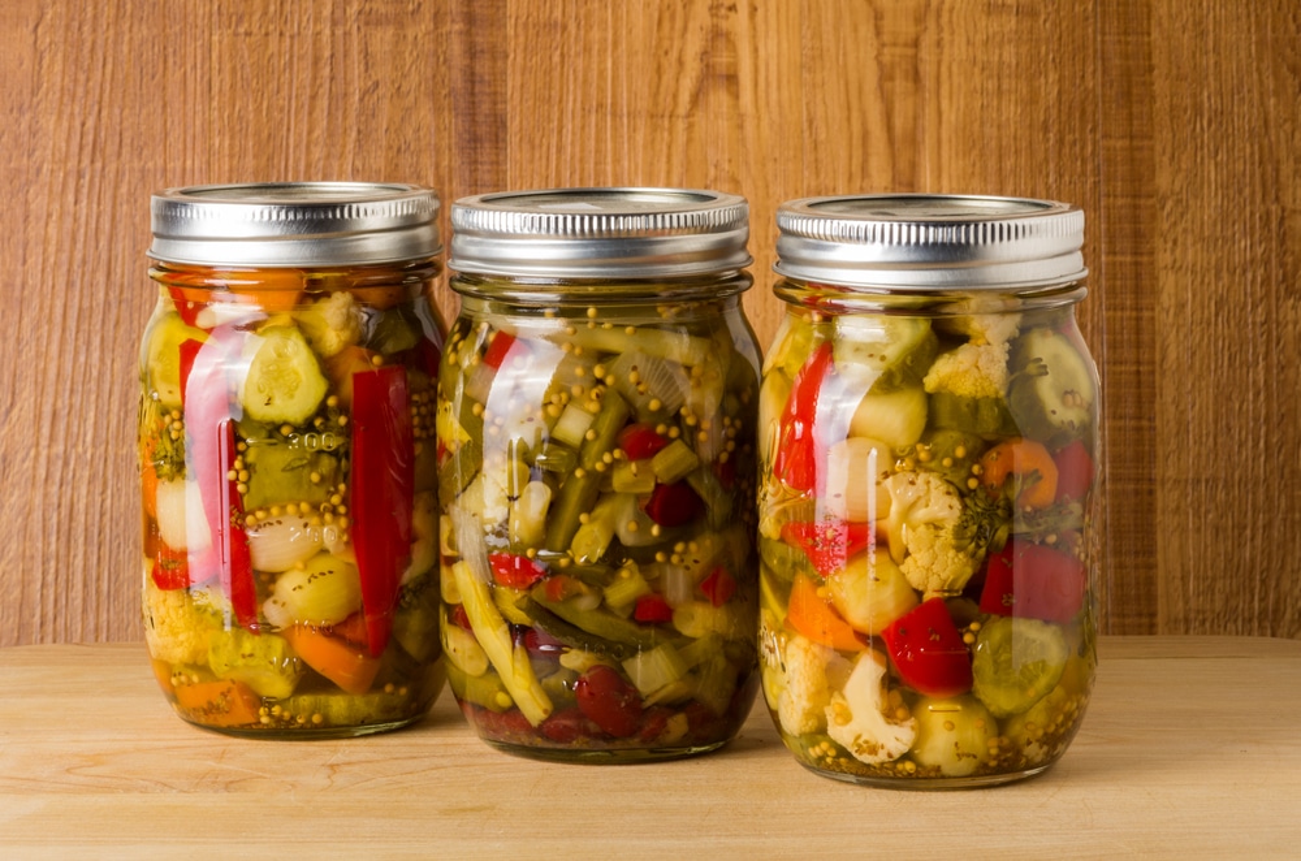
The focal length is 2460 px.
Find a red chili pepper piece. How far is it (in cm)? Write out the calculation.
Position in the image: (217, 472)
Edge pixels: (212, 332), (241, 626)
Apparent size = √((241 − 212)² + (626 − 332)²) = 295 px
Physical size ≈ 7.3 cm
Distance = focal length × physical size / apparent size = 2460 × 7.3 / 295 = 60.9 cm
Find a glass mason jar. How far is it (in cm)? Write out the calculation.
Position in the image: (926, 492)
Edge pixels: (926, 195), (926, 783)
Apparent size = 783 − 195 = 588 px
Physical size ≈ 13.7 cm
Distance = focal length × physical size / apparent size = 2460 × 13.7 / 588 = 57.3 cm
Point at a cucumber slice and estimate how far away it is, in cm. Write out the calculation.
Position in the image: (349, 709)
Edge pixels: (281, 710), (413, 706)
Apparent size = √((413 − 281)² + (710 − 706)²) = 132 px
Physical size ≈ 3.3 cm
Distance = focal length × physical size / apparent size = 2460 × 3.3 / 132 = 61.5 cm
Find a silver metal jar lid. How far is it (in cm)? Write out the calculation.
Position in the image: (932, 241)
Edge pixels: (778, 238), (1083, 243)
Apparent size = √((1083 − 778)² + (243 − 238)²) = 305 px
Physical size ≈ 7.0 cm
Distance = focal length × physical size / apparent size = 2460 × 7.0 / 305 = 56.5 cm
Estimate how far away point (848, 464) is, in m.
0.57
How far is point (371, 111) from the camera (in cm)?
71.6
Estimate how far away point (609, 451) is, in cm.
58.4
